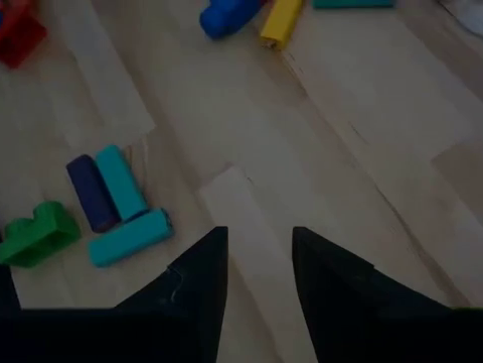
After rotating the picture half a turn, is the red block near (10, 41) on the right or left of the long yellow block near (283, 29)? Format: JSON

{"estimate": "right"}

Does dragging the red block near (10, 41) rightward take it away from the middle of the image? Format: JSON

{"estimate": "no"}

